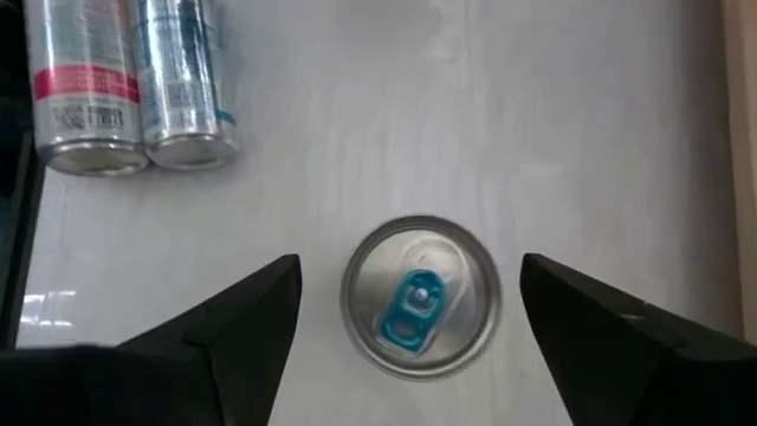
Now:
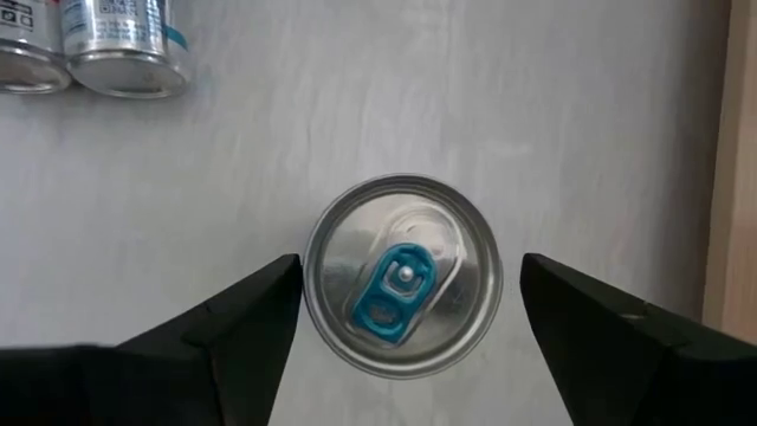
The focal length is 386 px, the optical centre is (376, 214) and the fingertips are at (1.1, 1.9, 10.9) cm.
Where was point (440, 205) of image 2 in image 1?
[447, 237]
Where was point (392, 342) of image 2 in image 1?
[414, 352]
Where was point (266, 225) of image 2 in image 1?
[307, 263]
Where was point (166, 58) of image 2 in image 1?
[219, 135]
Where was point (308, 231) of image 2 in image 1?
[341, 265]
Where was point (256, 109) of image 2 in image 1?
[293, 166]
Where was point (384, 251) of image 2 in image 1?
[402, 277]
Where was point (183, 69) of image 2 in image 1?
[233, 141]
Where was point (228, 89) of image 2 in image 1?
[270, 151]
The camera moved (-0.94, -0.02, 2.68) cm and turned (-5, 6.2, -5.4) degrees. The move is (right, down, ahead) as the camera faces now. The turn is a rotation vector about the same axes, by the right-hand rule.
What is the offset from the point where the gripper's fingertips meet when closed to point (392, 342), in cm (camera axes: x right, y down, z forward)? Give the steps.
Match in image 1: (414, 352)
Lens distortion: small
Without the rotation = (414, 352) rotated by (5, -6.2, 5.4) degrees = (360, 316)
Disparity in x = 360 − 392 = -32 px
Pixels from centre = 360 − 376 = -16 px
Depth = (focal length × move right − pixels from centre × move ahead) / disparity = (386 × (-0.94) − (-16) × 2.68) / (-32) = (-362.84 − (-42.88)) / (-32) = -319.96 / (-32) = 10.0 cm
Right of the camera = (x − centre x) × depth / focal length = (392 − 376) × 10.0 / 386 = 0.4 cm
Down from the camera = (y − centre y) × depth / focal length = (342 − 214) × 10.0 / 386 = 3.3 cm
Offset = (right, down, depth) − fingertips = (0.4, 3.3, 10.0) − (1.1, 1.9, 10.9) = (-0.7, 1.4, -0.9) cm
Between the fingers? maybe
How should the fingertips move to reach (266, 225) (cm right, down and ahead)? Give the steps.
Match in image 1: (307, 263)
Lens distortion: small
Without the rotation = (307, 263) rotated by (5, -6.2, 5.4) degrees = (261, 221)
Disparity in x = 261 − 266 = -5 px, too small to triangulate
Depth ≈ 22.3 cm
Right of the camera = (x − centre x) × depth / focal length = (266 − 376) × 22.3 / 386 = -6.4 cm
Down from the camera = (y − centre y) × depth / focal length = (225 − 214) × 22.3 / 386 = 0.6 cm
Offset = (right, down, depth) − fingertips = (-6.4, 0.6, 22.3) − (1.1, 1.9, 10.9) = (-7.5, -1.3, 11.4) cm
Between the fingers? no
